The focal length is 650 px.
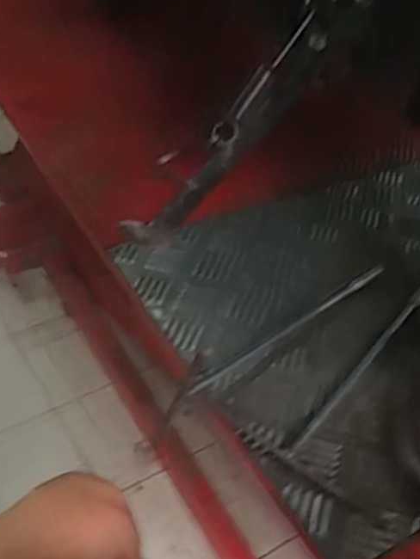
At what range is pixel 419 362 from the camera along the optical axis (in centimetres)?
57.3

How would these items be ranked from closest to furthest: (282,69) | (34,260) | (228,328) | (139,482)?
(282,69)
(228,328)
(139,482)
(34,260)

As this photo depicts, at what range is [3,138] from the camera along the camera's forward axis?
4.823ft

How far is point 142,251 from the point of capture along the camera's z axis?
0.673m

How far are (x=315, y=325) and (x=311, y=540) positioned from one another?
0.207m

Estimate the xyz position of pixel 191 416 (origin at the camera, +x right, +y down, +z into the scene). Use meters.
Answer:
(-0.030, 0.226, 1.066)

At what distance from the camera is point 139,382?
1114mm

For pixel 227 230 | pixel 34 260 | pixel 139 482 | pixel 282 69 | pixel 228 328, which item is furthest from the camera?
pixel 34 260

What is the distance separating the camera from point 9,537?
0.391 metres

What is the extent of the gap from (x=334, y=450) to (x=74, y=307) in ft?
2.696

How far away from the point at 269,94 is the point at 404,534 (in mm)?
330

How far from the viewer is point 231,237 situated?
0.684 meters

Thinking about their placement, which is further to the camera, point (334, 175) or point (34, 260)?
point (34, 260)

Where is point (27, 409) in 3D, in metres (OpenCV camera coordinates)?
(-0.295, 0.212, 1.068)

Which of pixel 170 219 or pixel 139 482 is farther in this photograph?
pixel 139 482

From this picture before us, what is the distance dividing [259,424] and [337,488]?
0.081 m

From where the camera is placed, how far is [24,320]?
1199mm

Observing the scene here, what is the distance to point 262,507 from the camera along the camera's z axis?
3.157 ft

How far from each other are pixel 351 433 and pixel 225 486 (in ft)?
1.709

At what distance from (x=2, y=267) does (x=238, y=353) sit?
2.792 ft

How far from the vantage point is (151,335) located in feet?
3.865

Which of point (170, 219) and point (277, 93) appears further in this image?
point (170, 219)

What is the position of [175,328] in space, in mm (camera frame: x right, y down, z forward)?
(-32, 45, 601)
